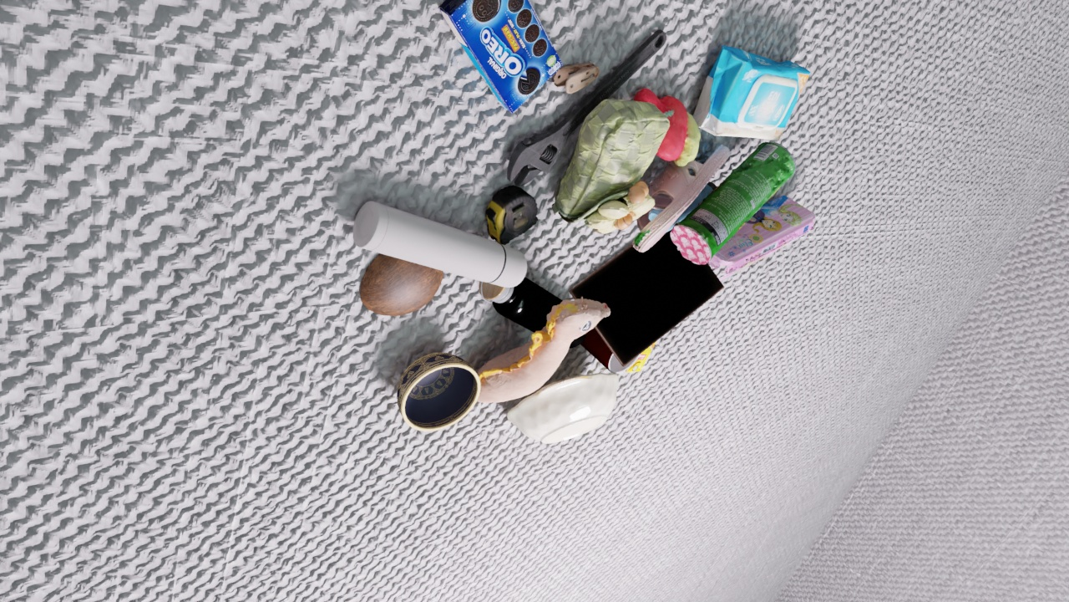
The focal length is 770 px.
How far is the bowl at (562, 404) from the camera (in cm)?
121.3
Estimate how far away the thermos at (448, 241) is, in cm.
89.8
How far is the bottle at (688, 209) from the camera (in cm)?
117.8
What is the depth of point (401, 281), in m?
0.917
